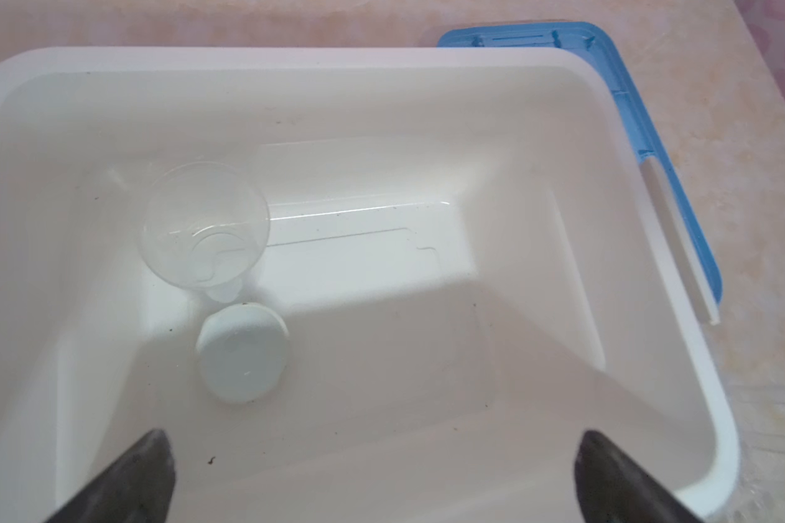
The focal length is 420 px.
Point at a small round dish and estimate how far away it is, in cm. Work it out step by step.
Pixel: (243, 354)
Edges: (196, 358), (290, 349)
Span in the image = √((290 - 196)² + (358 - 349)²) = 94 px
True span ≈ 6.6 cm
Depth = focal length · true span / span in the image = 420 · 6.6 / 94 = 29.5 cm
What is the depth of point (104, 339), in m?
0.239
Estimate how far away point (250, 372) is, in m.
0.304
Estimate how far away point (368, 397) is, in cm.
33.1
